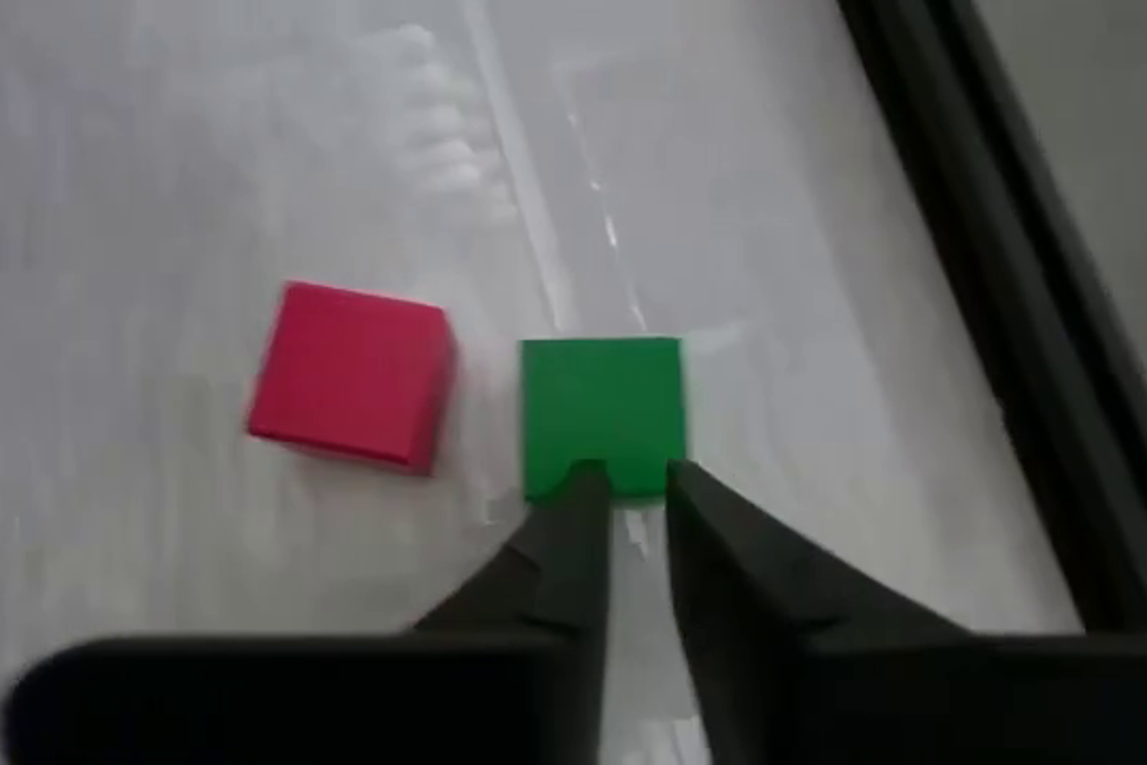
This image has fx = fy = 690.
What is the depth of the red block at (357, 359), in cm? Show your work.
True span ≈ 3.1 cm
Opposite edges: (337, 454), (372, 296)
Apparent span = √((372 - 337)² + (454 - 296)²) = 162 px
Depth = focal length · true span / apparent span = 690 · 3.1 / 162 = 13.2 cm
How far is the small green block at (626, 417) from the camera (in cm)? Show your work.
True span ≈ 3.0 cm
Opposite edges: (524, 419), (683, 416)
Apparent span = √((683 - 524)² + (419 - 416)²) = 159 px
Depth = focal length · true span / apparent span = 690 · 3.0 / 159 = 13.0 cm
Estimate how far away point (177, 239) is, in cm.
16.7
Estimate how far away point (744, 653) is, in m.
0.070
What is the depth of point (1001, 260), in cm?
16.4
